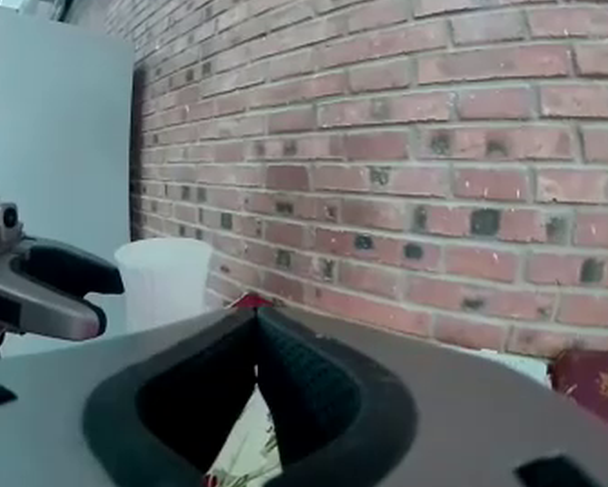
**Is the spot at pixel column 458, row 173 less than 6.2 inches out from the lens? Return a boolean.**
False

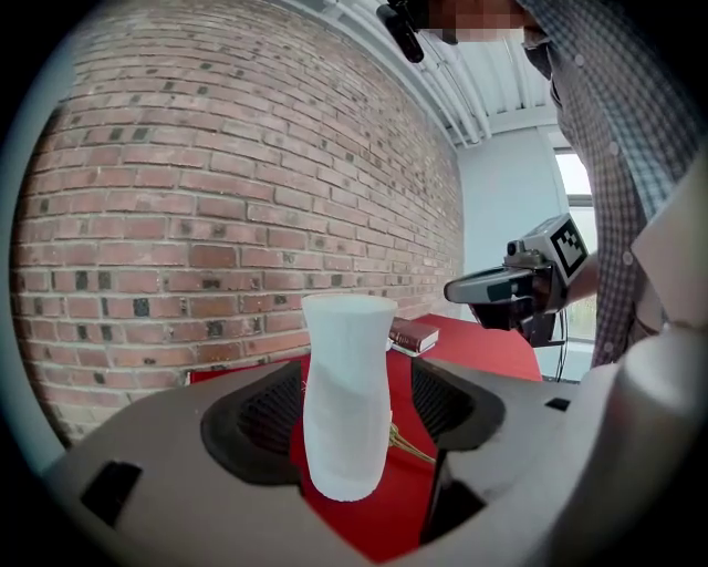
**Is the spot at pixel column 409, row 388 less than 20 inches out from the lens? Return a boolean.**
True

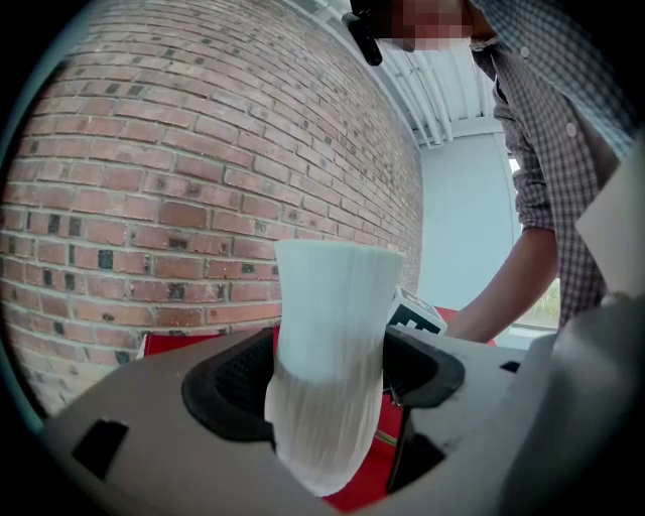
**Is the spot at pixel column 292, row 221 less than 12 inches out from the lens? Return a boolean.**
False

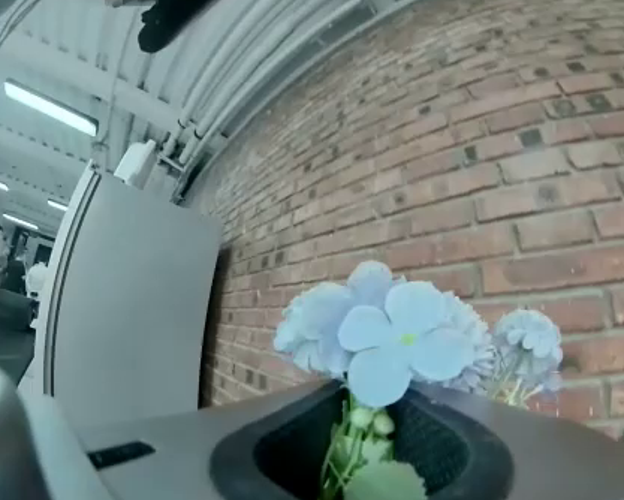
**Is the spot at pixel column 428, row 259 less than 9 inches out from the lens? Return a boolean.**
False

